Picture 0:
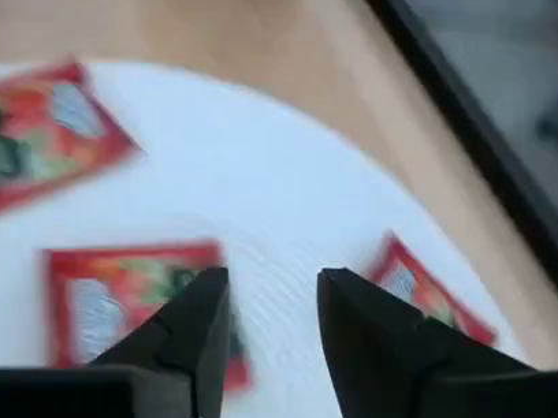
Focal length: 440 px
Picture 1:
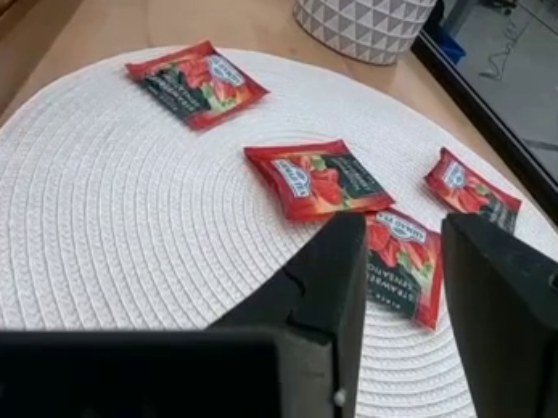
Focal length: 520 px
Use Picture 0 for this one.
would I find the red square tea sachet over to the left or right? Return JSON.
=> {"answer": "left"}
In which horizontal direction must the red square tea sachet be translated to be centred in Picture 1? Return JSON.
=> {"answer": "left"}
